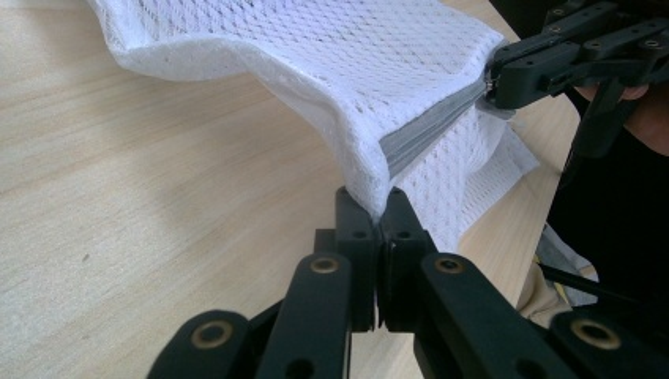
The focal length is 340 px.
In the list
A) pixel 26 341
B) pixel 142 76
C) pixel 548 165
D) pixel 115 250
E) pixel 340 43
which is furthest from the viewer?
pixel 548 165

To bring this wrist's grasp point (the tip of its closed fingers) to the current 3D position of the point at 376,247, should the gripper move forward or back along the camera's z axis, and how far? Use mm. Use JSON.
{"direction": "back", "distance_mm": 30}

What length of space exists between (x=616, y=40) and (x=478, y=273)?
0.546 feet

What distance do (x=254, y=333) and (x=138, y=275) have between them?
7.6 centimetres

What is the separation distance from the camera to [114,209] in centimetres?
12.1

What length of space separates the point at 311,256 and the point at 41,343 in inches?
3.41

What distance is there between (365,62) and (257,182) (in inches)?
3.30

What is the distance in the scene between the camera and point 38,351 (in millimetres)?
96

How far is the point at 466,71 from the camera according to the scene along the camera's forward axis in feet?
0.524

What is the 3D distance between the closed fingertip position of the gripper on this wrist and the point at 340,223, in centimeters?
2.8

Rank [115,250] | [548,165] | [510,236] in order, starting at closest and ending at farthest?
[115,250], [510,236], [548,165]

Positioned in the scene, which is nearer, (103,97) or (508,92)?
(103,97)

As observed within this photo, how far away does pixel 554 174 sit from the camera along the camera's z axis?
1.116 feet

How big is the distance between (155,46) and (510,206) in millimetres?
258

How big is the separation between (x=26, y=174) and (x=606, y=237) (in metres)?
1.388

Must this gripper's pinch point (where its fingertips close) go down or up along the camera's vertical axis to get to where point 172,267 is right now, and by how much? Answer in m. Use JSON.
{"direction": "down", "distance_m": 0.021}

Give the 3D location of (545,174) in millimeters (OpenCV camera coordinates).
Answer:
(203, -15, 328)

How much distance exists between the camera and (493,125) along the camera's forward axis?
0.601 feet

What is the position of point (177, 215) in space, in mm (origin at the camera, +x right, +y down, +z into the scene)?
(-61, 10, 132)

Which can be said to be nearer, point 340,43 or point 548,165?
point 340,43

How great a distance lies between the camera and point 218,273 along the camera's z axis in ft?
0.431

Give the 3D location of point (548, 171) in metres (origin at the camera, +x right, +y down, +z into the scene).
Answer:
(0.211, -0.018, 0.336)

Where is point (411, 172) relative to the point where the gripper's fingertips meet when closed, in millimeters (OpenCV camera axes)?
(18, -14, 12)

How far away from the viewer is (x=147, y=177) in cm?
13.2

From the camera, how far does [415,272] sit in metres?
0.074

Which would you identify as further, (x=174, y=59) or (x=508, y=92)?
(x=508, y=92)

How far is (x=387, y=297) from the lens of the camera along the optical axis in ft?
0.263
